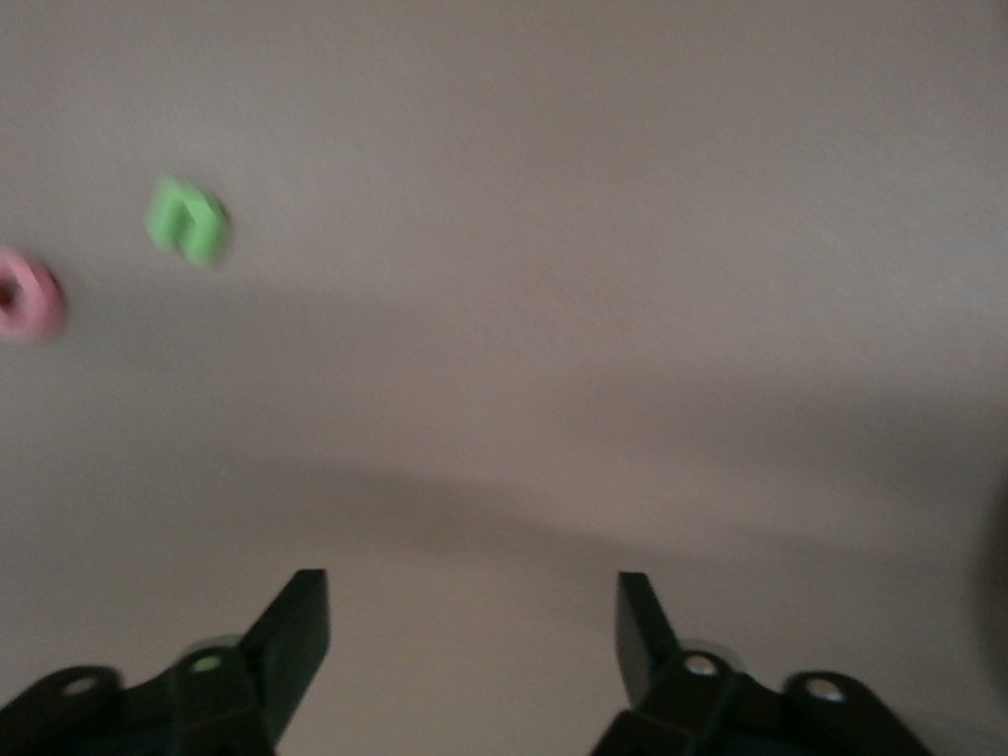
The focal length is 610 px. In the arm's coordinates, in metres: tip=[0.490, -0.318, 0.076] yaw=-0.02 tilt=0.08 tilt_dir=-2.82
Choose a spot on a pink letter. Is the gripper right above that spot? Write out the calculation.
Pink letter: pixel (27, 293)
Going straight down, the gripper lands at: (499, 513)
Error right in the picture: about -0.187 m
Error up in the picture: about 0.094 m
Picture right, in the arm's axes = (cos(yaw), sin(yaw)) = (cos(-0.02), sin(-0.02)) = (1.000, -0.020)
Picture up, in the arm's axes = (-sin(yaw), cos(yaw)) = (0.020, 1.000)
Move = error right * picture right + error up * picture up = -0.187 * (1.000, -0.020) + 0.094 * (0.020, 1.000) = (-0.185, 0.098) m
New position = tip + move = (0.490, -0.318) + (-0.185, 0.098) = (0.305, -0.220) m
Distance to move = sqrt((-0.185)^2 + 0.098^2) = 0.209 m
Lined up (within 0.02 m)? 0.209 >= 0.02, so no
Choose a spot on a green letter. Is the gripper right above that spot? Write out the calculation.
Green letter: pixel (186, 218)
Going straight down, the gripper lands at: (499, 513)
Error right in the picture: about -0.120 m
Error up in the picture: about 0.122 m
Picture right, in the arm's axes = (cos(yaw), sin(yaw)) = (cos(-0.02), sin(-0.02)) = (1.000, -0.020)
Picture up, in the arm's axes = (-sin(yaw), cos(yaw)) = (0.020, 1.000)
Move = error right * picture right + error up * picture up = -0.120 * (1.000, -0.020) + 0.122 * (0.020, 1.000) = (-0.118, 0.124) m
New position = tip + move = (0.490, -0.318) + (-0.118, 0.124) = (0.372, -0.194) m
Distance to move = sqrt((-0.118)^2 + 0.124^2) = 0.171 m
Lined up (within 0.02 m)? 0.171 >= 0.02, so no
